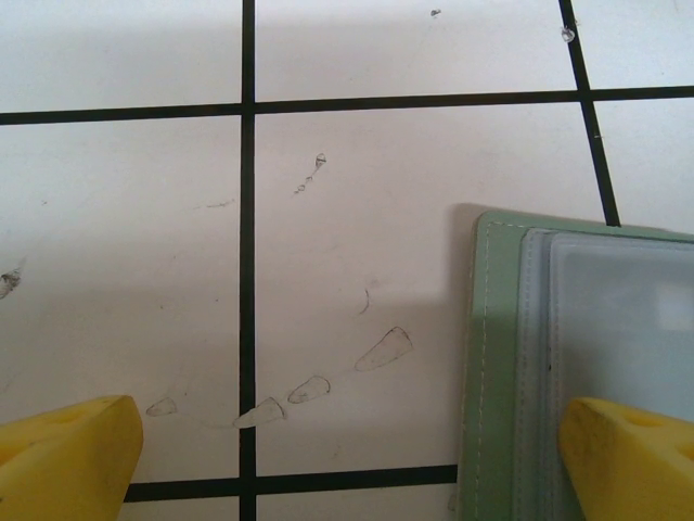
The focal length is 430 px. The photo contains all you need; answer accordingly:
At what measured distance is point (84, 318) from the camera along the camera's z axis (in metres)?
0.109

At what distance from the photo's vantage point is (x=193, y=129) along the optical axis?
12.2cm

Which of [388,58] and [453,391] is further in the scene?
[388,58]

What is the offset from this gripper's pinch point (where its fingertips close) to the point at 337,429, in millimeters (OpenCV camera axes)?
(-3, 6, 9)

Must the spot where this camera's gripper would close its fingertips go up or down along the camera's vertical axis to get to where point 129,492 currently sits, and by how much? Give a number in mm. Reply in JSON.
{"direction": "down", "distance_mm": 19}

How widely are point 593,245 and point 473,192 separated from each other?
1.29 inches

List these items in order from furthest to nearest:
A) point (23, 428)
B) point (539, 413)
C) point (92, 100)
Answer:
point (92, 100)
point (539, 413)
point (23, 428)

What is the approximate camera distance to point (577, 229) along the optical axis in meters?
0.116

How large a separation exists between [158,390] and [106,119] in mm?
78

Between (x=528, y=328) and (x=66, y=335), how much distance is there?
0.115 meters

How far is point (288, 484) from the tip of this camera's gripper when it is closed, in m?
0.024

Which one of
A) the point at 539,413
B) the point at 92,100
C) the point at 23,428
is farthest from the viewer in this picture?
the point at 92,100

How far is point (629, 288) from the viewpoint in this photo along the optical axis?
0.104 metres

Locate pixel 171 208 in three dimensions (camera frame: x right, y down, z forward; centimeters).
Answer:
(-4.7, -1.5, 11.6)

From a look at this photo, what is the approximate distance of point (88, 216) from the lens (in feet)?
0.379

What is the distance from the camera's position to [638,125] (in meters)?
0.124

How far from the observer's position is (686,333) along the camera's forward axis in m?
0.103

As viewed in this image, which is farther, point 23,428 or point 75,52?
point 75,52

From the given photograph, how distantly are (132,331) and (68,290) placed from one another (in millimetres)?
21

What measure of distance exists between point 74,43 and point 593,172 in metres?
0.158

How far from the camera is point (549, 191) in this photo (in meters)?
0.119

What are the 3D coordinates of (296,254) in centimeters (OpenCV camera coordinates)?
(-1.3, -0.2, 11.3)

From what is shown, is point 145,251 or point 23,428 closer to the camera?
point 23,428

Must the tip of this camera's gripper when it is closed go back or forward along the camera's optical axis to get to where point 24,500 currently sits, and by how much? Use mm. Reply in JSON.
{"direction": "back", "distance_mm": 31}

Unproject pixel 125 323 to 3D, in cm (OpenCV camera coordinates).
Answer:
(-5.6, 1.5, 10.9)

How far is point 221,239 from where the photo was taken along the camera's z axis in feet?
0.375
